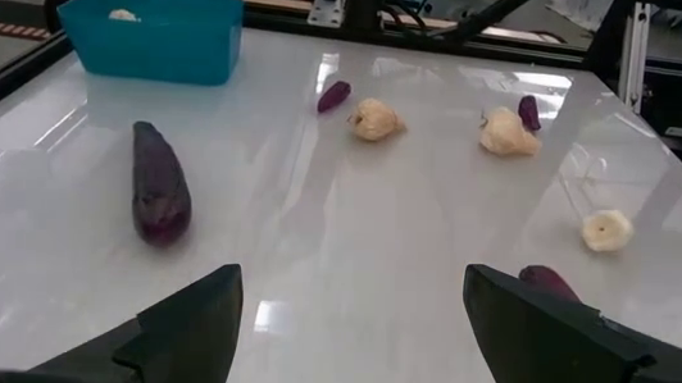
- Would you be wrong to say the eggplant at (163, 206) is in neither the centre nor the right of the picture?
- no
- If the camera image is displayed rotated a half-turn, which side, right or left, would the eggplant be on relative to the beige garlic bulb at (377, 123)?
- right
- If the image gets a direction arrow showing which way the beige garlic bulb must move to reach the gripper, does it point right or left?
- left
